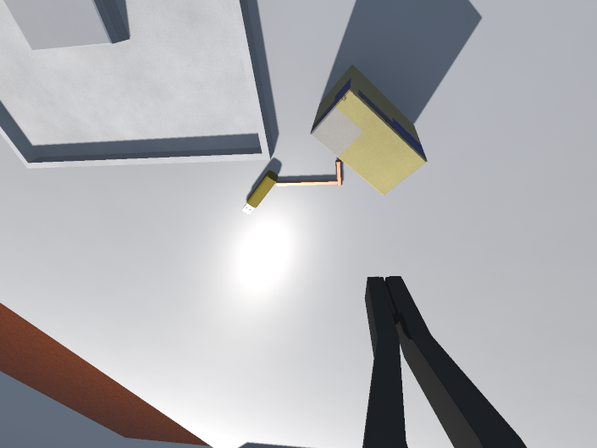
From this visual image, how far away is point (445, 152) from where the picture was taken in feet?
0.740

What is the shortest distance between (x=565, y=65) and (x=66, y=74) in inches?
13.66

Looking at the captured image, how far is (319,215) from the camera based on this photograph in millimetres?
284

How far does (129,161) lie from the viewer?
260 millimetres

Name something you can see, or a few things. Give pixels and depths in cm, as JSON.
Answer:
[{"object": "hex key", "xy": [317, 181], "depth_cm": 25.5}, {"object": "box", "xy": [367, 132], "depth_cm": 16.7}, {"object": "plug", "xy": [260, 191], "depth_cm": 26.2}]

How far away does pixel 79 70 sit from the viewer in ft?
0.745

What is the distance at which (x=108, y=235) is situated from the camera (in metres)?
0.352

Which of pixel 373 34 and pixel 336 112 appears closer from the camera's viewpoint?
pixel 336 112

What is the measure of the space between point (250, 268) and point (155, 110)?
7.54 inches

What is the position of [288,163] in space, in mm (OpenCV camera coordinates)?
(-9, -52, 253)

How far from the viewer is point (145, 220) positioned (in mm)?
326

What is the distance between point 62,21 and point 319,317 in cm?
36.8

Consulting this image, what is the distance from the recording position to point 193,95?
0.225m

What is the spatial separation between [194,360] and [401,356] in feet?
1.190

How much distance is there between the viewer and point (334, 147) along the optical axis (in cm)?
17.6

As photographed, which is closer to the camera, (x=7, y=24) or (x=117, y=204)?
(x=7, y=24)

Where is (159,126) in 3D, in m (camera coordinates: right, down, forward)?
(-0.115, -0.081, 0.247)

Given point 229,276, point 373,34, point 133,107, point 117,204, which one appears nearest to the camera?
point 373,34
